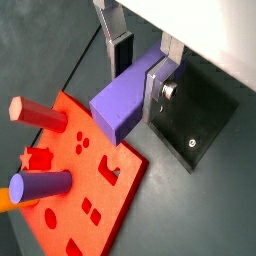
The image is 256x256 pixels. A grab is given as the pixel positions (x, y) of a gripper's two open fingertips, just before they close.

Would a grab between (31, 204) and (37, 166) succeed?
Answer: Yes

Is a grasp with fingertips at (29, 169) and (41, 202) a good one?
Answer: Yes

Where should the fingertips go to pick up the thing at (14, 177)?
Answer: [[34, 209], [35, 163]]

